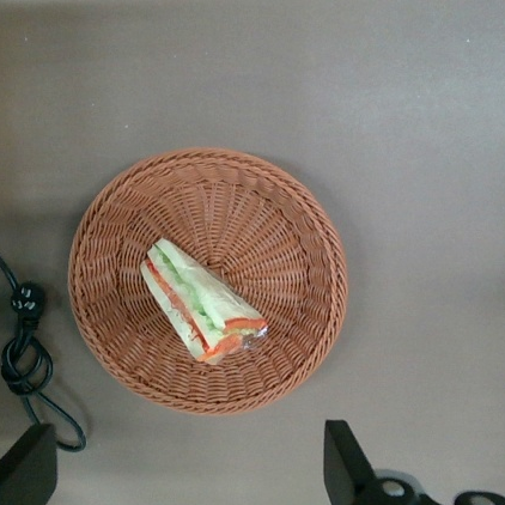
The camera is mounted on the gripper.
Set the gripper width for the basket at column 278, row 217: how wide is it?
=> roughly 29.4 cm
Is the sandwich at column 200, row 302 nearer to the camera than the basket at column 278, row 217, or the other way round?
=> the sandwich
